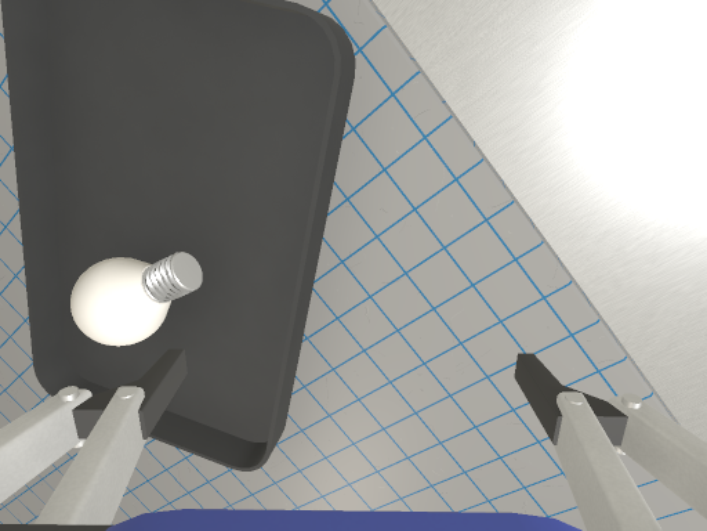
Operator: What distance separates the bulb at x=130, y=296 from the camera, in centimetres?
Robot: 28.0 cm
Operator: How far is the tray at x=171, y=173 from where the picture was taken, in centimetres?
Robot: 29.6 cm
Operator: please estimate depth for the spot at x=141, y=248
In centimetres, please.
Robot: 32.2 cm
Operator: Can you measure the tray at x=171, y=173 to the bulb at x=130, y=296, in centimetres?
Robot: 8.1 cm
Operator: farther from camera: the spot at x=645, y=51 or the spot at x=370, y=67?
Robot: the spot at x=645, y=51
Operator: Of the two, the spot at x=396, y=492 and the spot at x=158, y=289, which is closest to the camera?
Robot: the spot at x=158, y=289
